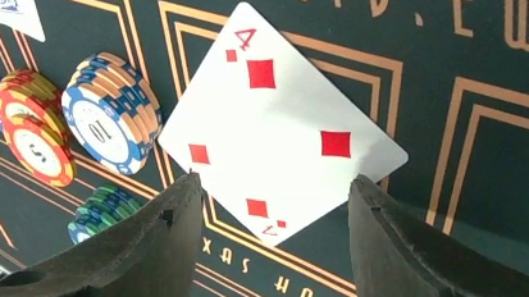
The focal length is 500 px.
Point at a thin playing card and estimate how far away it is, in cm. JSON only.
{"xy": [276, 142], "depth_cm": 16.2}
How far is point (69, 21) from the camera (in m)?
0.187
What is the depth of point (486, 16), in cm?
10.3
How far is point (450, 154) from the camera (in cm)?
12.9
